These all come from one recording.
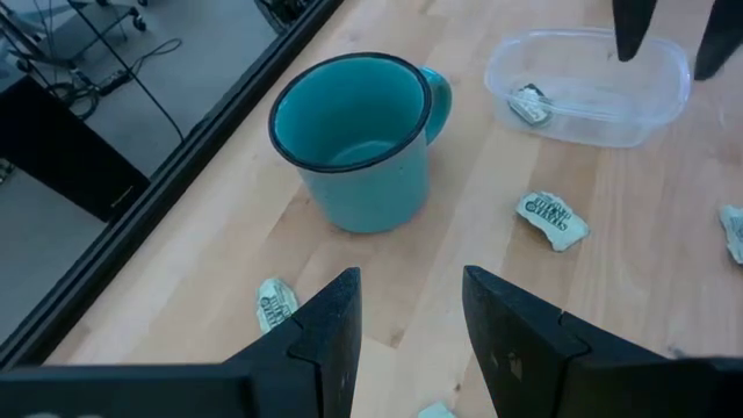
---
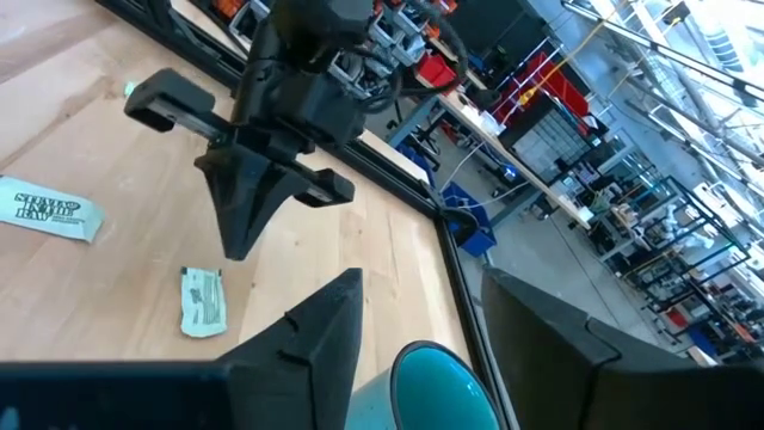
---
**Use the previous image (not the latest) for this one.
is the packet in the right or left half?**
right

